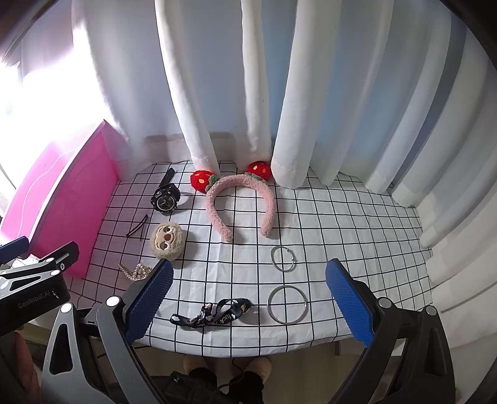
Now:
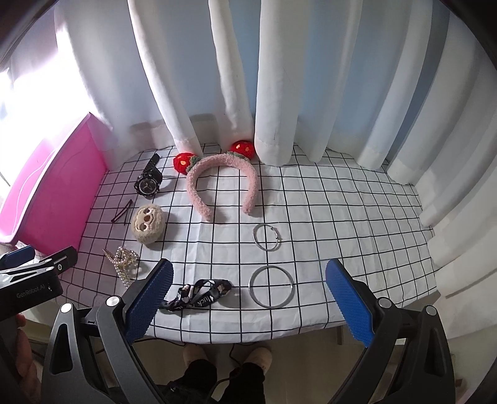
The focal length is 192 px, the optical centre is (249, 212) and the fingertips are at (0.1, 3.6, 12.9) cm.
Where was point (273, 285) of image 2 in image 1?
[289, 303]
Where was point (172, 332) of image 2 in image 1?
[193, 347]
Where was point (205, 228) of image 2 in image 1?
[225, 249]
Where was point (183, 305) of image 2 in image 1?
[205, 323]
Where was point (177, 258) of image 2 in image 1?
[198, 276]
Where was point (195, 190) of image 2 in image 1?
[214, 210]
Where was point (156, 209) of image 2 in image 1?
[176, 228]
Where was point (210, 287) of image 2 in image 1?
[231, 305]
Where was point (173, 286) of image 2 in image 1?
[194, 304]
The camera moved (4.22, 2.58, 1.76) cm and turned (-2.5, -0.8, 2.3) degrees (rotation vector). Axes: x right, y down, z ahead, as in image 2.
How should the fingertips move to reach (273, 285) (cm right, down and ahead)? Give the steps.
Same point in image 1: (289, 303)
Lens distortion: too large to triangulate
Depth by eye ≈ 29.5 cm
Right of the camera ≈ 3.8 cm
Down from the camera ≈ 11.9 cm
From the fingertips = (right, down, depth) − fingertips = (3.8, 11.9, 29.5) − (0.1, 3.6, 12.9) = (3.7, 8.3, 16.6) cm
Would closing now pinch that exact spot? no
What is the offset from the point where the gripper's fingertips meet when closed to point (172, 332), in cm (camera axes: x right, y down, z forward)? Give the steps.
Same point in image 1: (193, 347)
Lens distortion: too large to triangulate
Depth by eye ≈ 24.2 cm
Right of the camera ≈ -12.3 cm
Down from the camera ≈ 18.9 cm
From the fingertips = (right, down, depth) − fingertips = (-12.3, 18.9, 24.2) − (0.1, 3.6, 12.9) = (-12.4, 15.3, 11.3) cm
Would closing now pinch that exact spot? no
